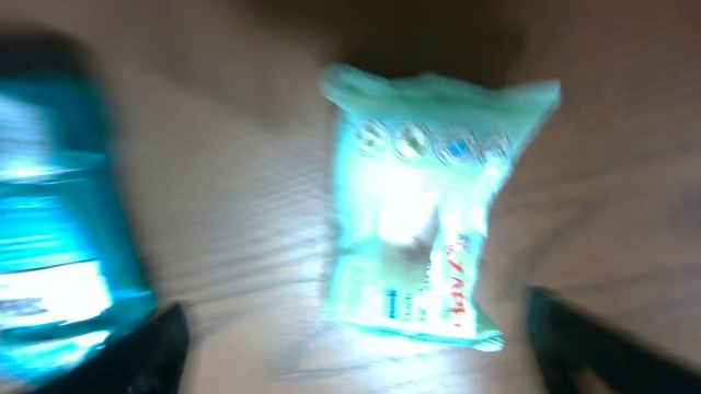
1. What's the straight-line gap from fingertip to the teal packet @ [436, 132]? Give it in centimetres.
7.3 cm
